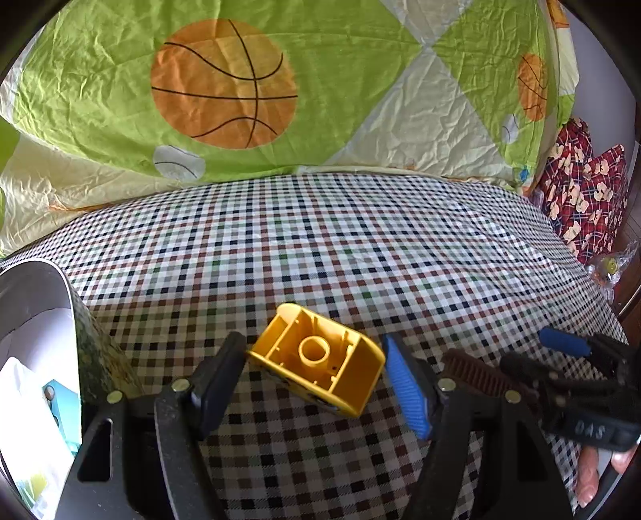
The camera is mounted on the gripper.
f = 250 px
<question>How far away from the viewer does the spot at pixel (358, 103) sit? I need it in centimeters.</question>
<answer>23.7</answer>
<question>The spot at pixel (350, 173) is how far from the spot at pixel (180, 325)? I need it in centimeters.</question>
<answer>28.9</answer>
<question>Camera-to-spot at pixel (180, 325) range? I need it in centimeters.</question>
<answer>14.8</answer>
